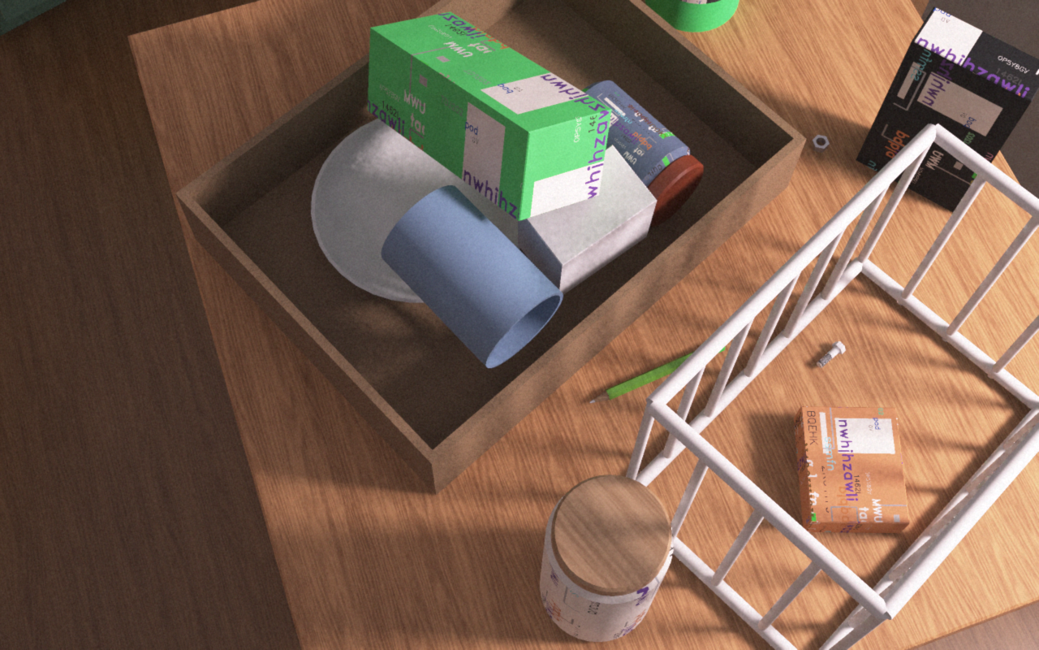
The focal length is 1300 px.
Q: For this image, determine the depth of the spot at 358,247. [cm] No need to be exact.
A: 106
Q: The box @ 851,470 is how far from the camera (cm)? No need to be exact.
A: 97
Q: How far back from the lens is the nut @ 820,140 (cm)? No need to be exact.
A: 112
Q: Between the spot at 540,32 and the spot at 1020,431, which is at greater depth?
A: spot at 540,32
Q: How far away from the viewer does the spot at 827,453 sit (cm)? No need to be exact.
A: 98
